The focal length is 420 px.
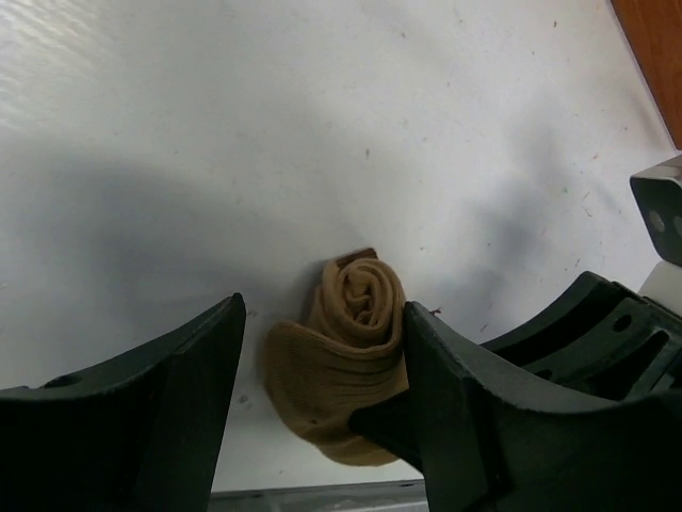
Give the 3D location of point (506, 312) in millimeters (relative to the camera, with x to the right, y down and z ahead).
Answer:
(112, 36, 278)

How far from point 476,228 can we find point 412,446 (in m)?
0.13

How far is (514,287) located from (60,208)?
0.25 metres

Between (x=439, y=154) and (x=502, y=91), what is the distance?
5.3 cm

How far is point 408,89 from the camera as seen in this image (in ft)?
0.60

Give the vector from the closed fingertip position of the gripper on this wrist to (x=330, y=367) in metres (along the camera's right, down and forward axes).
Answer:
(0.002, 0.026, 0.017)

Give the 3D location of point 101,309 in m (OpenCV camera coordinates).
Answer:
(-0.079, 0.017, 0.138)

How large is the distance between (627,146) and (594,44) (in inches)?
3.81

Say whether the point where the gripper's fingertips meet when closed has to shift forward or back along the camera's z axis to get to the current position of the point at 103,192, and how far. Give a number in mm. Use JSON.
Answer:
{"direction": "back", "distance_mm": 20}

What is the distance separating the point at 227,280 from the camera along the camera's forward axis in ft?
0.53

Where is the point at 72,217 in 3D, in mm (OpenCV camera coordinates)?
(-82, -13, 126)

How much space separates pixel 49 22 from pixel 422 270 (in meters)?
0.18

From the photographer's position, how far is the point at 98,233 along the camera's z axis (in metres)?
0.13

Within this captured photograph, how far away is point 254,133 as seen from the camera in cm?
15.1

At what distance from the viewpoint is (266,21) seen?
142 mm

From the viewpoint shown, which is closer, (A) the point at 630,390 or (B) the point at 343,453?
(A) the point at 630,390

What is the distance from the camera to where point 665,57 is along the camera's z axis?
27.2cm

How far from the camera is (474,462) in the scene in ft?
0.23

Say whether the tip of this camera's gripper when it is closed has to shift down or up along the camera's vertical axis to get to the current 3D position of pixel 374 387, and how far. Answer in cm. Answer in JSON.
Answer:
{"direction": "down", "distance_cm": 3.4}

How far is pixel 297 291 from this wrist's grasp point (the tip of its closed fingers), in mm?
33

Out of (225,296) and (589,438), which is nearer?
(589,438)

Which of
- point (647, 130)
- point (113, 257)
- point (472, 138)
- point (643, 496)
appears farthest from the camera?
point (647, 130)

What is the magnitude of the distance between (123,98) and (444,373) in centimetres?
12.0

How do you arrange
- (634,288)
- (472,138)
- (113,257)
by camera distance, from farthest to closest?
(634,288)
(472,138)
(113,257)

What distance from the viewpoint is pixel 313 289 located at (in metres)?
0.18

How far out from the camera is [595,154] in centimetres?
28.7
